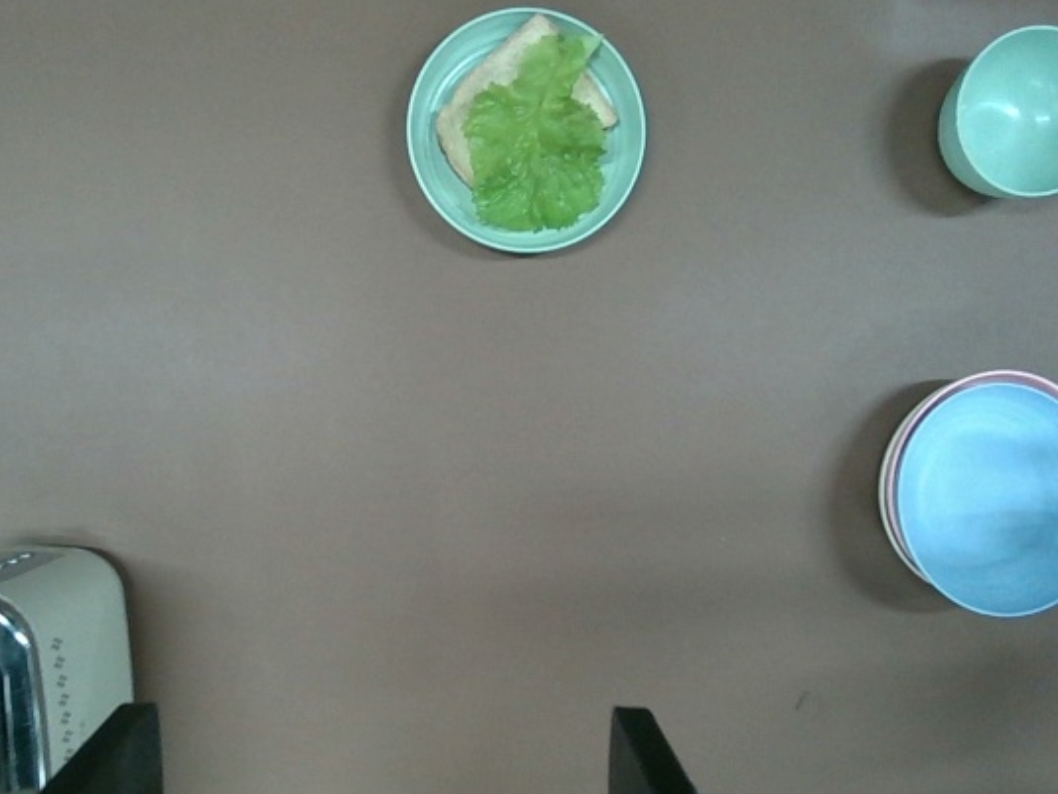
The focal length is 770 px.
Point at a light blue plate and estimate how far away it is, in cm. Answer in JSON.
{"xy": [976, 484], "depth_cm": 68.0}
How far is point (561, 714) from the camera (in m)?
0.688
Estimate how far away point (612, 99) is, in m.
0.639
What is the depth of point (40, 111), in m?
0.633
